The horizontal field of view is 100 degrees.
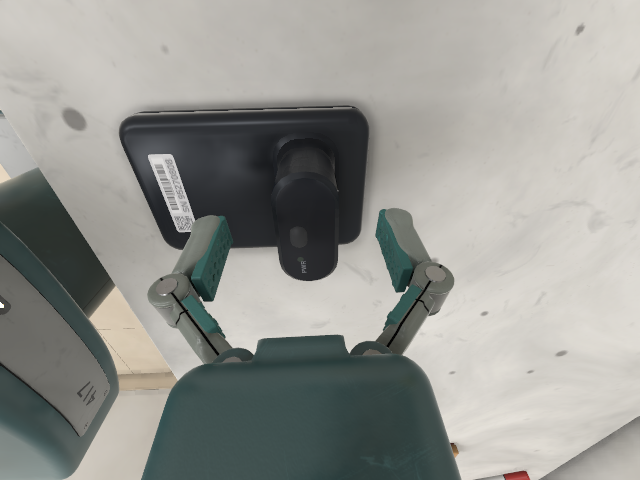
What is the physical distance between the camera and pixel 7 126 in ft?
1.35

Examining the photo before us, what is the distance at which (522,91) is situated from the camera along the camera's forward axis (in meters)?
0.15

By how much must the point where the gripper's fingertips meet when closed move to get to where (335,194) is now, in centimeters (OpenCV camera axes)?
(1.4, -1.3, -0.6)

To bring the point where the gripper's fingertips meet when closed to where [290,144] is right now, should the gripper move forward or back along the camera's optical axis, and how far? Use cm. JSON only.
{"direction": "forward", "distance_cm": 2.3}

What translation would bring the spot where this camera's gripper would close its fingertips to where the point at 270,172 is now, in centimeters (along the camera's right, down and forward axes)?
(-2.2, -3.4, 3.7)

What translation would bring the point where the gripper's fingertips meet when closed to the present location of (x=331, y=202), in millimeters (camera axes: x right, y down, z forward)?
(12, -10, -4)

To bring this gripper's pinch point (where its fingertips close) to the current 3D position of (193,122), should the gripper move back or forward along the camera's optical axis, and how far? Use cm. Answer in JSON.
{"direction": "forward", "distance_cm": 2.1}

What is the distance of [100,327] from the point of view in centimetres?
140.3

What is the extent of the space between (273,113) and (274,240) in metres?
0.08

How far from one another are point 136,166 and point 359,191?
0.428 feet

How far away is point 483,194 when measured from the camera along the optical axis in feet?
0.63

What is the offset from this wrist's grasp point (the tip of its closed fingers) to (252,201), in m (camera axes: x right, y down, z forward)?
(-0.035, -0.018, 0.047)

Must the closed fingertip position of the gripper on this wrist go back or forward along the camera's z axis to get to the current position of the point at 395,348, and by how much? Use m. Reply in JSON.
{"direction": "back", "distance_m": 0.044}

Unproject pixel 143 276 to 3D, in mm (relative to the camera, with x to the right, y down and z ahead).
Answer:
(-150, 31, 227)

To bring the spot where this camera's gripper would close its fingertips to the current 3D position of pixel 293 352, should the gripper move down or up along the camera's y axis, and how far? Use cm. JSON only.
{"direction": "down", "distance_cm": 3.2}

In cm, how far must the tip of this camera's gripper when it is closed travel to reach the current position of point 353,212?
6.3

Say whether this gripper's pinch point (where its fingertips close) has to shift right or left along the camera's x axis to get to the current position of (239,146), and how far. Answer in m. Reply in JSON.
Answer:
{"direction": "left", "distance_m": 0.037}

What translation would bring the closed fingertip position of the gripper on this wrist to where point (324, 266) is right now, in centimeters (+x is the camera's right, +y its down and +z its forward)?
(1.0, 2.0, 1.7)

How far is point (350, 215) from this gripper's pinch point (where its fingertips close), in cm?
6.3

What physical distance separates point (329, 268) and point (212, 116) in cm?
10.1
